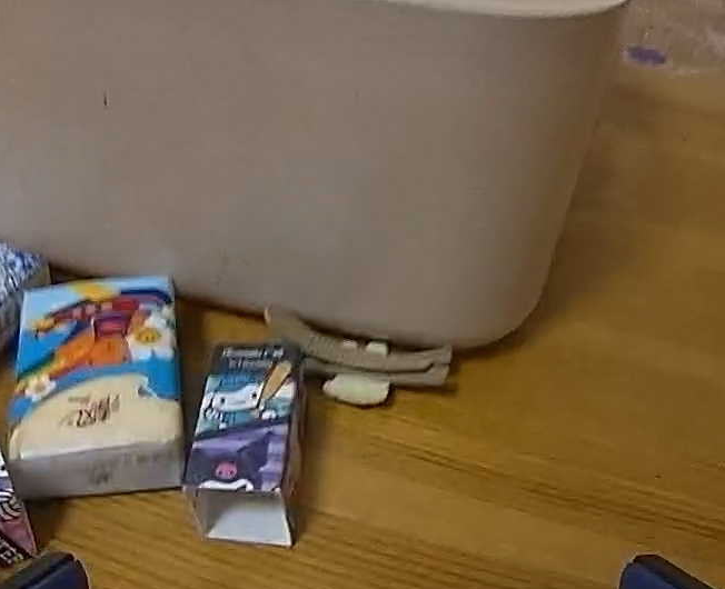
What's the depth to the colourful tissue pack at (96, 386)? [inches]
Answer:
Depth: 8.4 inches.
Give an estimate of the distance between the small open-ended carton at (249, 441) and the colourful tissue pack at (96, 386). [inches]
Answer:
Looks like 1.8 inches.
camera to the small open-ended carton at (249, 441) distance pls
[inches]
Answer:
That's 7.9 inches.
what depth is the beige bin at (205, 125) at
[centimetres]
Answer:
The beige bin at (205, 125) sits about 20.6 centimetres away.
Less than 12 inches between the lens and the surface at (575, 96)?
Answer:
yes
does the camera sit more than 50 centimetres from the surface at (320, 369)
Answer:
no
